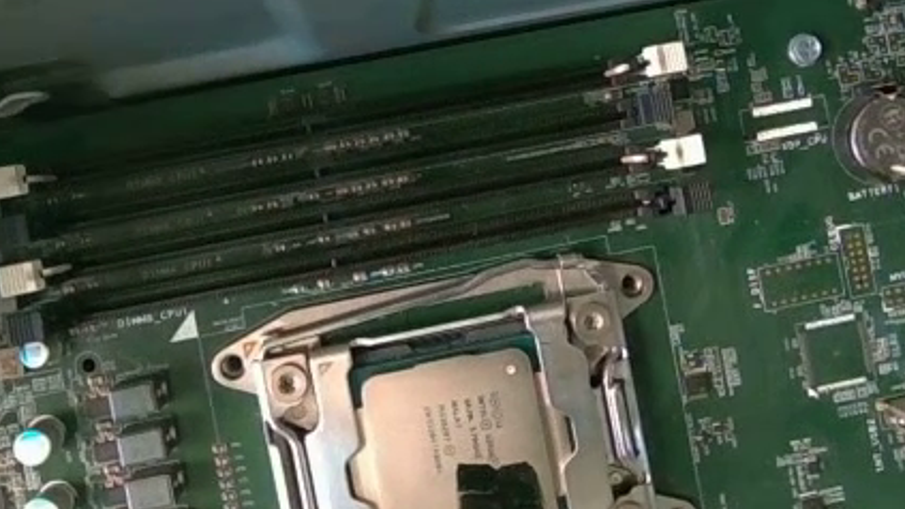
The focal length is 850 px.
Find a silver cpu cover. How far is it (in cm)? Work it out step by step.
Position in the image: (503, 368)
Endpoints: (279, 471), (636, 402)
Apparent size = √((636 - 279)² + (471 - 402)²) = 364 px
Physical size ≈ 8.2 cm
Distance = focal length · physical size / apparent size = 850 · 8.2 / 364 = 19.1 cm
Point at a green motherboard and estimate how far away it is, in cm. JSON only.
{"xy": [18, 309], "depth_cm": 17.9}
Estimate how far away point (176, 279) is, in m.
0.192
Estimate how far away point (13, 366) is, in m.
0.189
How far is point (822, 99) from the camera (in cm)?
20.3
